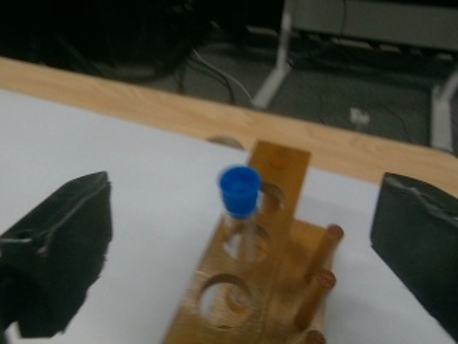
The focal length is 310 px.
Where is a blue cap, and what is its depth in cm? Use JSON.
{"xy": [238, 179], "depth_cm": 12.3}
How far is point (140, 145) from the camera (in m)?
0.330
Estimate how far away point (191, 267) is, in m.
0.231
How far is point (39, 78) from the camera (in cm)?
48.3
